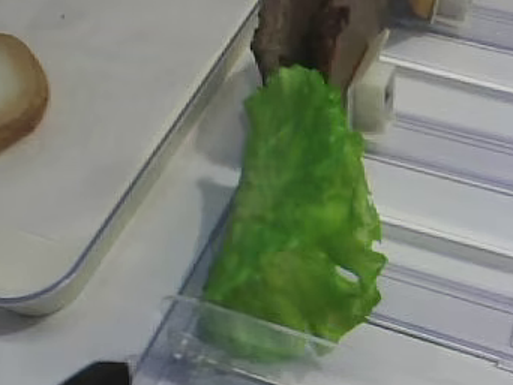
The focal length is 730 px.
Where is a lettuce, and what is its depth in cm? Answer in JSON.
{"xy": [297, 267], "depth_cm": 30.6}
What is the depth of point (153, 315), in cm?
35.0
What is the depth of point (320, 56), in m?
0.340
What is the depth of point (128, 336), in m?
0.344
